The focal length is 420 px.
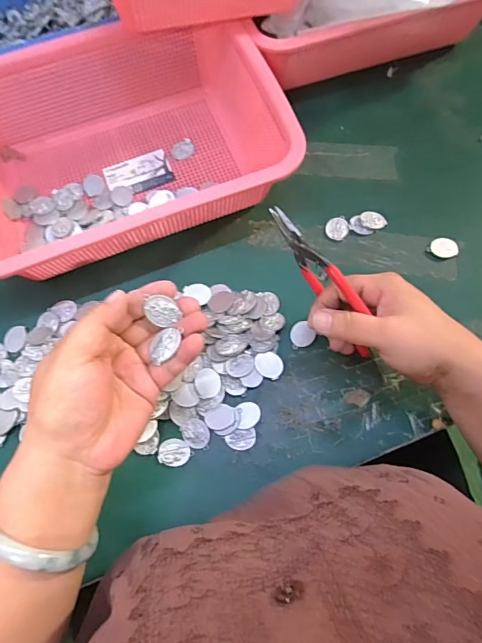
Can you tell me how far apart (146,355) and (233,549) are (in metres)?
0.128

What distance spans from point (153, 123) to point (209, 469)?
0.362 meters

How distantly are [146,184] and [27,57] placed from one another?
0.155 metres

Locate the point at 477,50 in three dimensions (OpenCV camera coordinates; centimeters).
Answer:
(27.3, -31.4, 48.0)

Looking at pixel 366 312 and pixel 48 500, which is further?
pixel 366 312

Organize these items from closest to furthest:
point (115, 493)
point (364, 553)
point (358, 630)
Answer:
point (358, 630) < point (364, 553) < point (115, 493)

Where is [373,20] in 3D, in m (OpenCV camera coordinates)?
(0.121, -0.275, 0.379)

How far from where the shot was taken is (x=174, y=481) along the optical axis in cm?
33.6

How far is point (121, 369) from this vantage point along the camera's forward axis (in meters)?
0.271

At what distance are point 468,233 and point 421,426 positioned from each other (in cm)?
19.5

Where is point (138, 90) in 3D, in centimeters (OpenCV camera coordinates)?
(-11.3, -25.5, 45.8)

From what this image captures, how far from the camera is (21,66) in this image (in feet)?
1.308

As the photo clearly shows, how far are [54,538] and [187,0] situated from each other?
1.387ft

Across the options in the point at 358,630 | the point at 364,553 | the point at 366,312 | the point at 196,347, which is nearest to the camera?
the point at 358,630

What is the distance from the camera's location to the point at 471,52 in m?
0.480

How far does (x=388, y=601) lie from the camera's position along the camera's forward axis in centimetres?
17.2

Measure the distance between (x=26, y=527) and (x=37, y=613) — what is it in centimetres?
5.1

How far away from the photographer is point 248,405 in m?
0.352

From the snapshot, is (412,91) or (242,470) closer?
(242,470)

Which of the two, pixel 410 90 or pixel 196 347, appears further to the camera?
pixel 410 90

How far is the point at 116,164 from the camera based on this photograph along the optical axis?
1.451ft

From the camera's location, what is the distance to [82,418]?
0.224 meters

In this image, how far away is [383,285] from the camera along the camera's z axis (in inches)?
11.88
